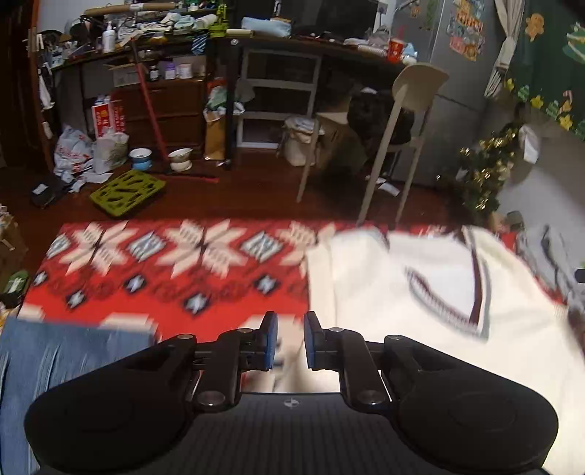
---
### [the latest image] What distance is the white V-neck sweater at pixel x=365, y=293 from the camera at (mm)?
248

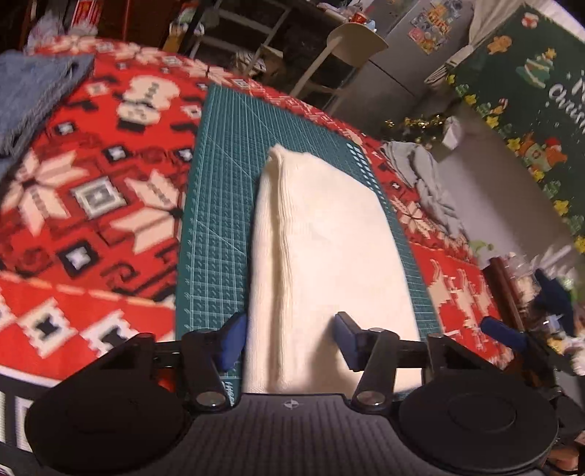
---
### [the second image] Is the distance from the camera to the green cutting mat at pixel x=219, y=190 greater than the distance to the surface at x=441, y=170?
No.

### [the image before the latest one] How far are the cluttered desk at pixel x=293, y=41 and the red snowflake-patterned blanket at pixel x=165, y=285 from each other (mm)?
1234

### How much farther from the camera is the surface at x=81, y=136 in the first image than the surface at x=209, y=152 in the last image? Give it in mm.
997

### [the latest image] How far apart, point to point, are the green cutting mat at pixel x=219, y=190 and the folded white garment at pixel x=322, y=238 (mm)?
99

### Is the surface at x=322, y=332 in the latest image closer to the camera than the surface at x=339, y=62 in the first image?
Yes.

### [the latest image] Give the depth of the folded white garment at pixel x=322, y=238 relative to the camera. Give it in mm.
187

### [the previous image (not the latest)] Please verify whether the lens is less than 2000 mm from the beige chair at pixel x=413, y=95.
Yes.

